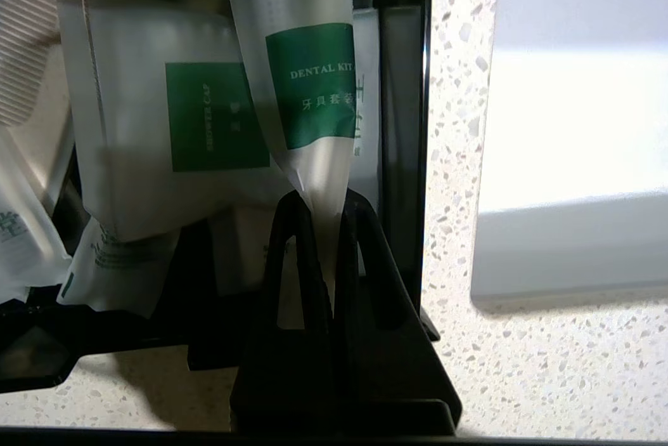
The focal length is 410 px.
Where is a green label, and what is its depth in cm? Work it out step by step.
Location: (309, 50)
Opposite edges: (307, 26), (326, 136)
Size in pixels = √((326 - 307)² + (136 - 26)²) = 112 px
Physical size ≈ 2.7 cm
Distance = focal length · physical size / size in pixels = 410 · 2.7 / 112 = 9.9 cm
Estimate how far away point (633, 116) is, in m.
0.31
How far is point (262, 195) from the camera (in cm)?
13.2
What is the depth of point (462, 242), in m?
0.19
